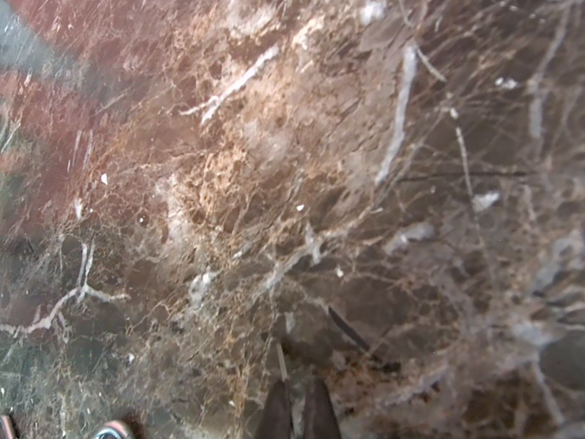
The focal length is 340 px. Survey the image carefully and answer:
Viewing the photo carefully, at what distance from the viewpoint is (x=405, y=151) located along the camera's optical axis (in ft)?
0.337

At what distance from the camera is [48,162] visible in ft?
0.817

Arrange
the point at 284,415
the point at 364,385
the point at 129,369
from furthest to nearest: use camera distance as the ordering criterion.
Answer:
the point at 129,369 > the point at 364,385 > the point at 284,415

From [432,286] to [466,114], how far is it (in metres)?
0.046

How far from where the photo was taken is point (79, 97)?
0.763 feet

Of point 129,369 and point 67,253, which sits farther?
point 67,253

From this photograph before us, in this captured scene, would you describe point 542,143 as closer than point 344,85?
Yes

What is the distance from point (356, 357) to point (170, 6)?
0.619ft

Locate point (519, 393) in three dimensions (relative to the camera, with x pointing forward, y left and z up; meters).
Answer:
(0.082, -0.054, -0.038)

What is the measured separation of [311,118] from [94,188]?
153 millimetres

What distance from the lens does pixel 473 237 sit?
0.090 metres

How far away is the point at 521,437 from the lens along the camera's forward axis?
8.1cm

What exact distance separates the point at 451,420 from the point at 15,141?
0.363m

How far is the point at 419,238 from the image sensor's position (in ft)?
0.322

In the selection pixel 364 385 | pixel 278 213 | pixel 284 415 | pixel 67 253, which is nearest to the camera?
pixel 284 415

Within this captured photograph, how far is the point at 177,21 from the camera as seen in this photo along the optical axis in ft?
0.582

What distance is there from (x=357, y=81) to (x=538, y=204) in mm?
63

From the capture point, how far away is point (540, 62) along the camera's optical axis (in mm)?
86

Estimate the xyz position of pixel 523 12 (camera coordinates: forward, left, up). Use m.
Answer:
(0.089, -0.062, 0.052)

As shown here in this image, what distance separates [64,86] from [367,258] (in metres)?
0.262

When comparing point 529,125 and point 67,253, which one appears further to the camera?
point 67,253

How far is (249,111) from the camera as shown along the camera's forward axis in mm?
141

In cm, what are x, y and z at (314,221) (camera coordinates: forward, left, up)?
(11.8, -0.8, -0.1)
